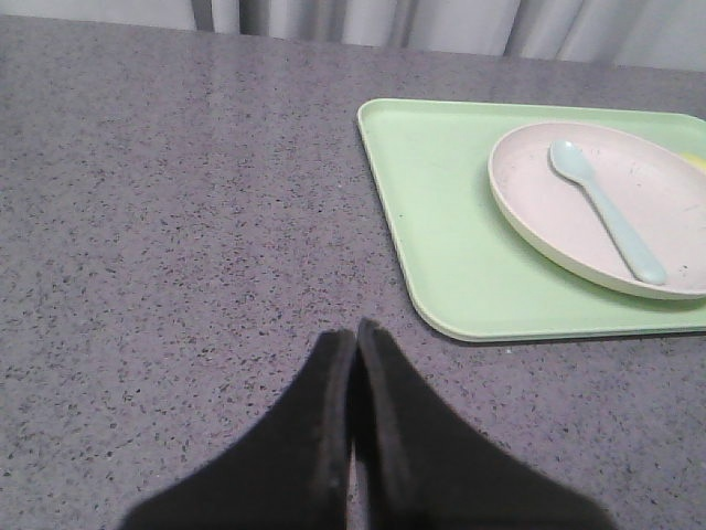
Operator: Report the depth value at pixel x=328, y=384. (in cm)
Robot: 9.3 centimeters
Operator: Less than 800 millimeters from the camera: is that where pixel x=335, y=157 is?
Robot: Yes
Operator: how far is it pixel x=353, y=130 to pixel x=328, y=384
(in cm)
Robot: 40.0 centimeters
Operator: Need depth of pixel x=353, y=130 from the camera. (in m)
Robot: 0.474 meters
